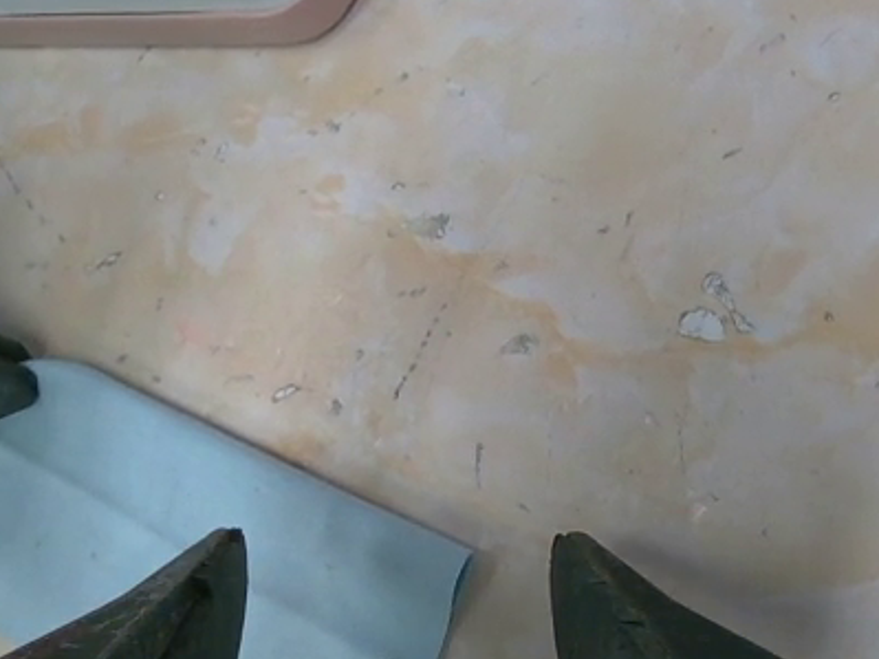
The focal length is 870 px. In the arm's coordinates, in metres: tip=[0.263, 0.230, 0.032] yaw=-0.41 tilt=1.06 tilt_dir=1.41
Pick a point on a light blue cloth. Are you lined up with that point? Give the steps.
Light blue cloth: pixel (84, 490)
Where the gripper would land, going straight down: (441, 550)
Gap right in the image ~ -0.092 m
Gap up in the image ~ 0.013 m
Image right, in the arm's axes = (cos(yaw), sin(yaw)) = (cos(-0.41), sin(-0.41)) = (0.917, -0.399)
Image up, in the arm's axes = (-sin(yaw), cos(yaw)) = (0.399, 0.917)
Move = gap right * image right + gap up * image up = -0.092 * (0.917, -0.399) + 0.013 * (0.399, 0.917) = (-0.079, 0.049) m
New position = tip + move = (0.263, 0.230) + (-0.079, 0.049) = (0.184, 0.279) m
Length of the move = sqrt((-0.079)**2 + 0.049**2) = 0.093 m
Lined up (within 0.02 m)? 0.093 >= 0.02, so no
